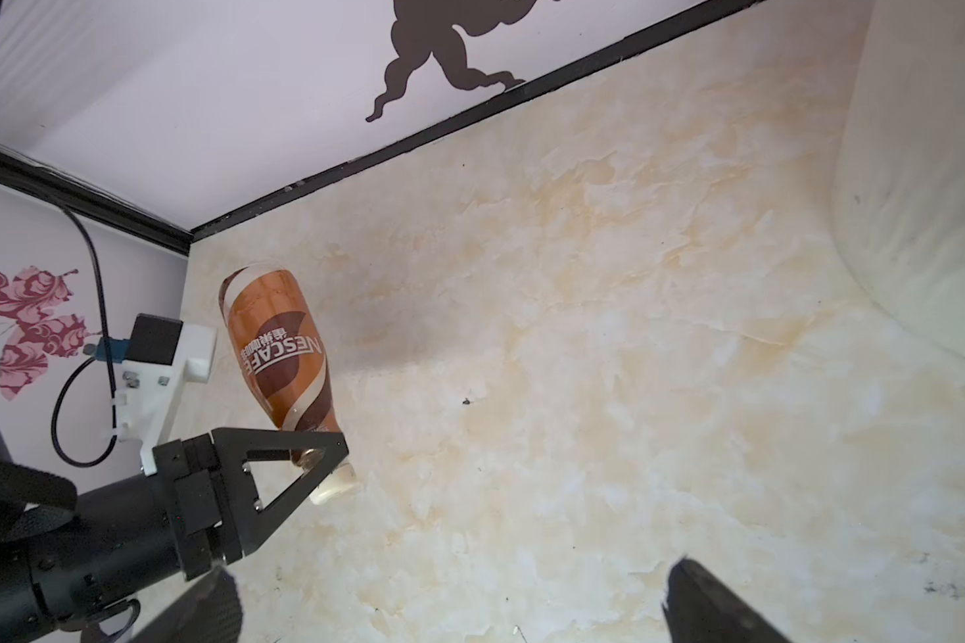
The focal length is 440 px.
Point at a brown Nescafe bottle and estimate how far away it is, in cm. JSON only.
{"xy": [276, 350], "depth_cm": 30.3}
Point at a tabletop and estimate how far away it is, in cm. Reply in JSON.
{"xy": [589, 404], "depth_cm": 36.7}
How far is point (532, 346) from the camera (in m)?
0.403
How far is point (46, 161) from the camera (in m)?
0.620
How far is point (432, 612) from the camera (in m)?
0.398
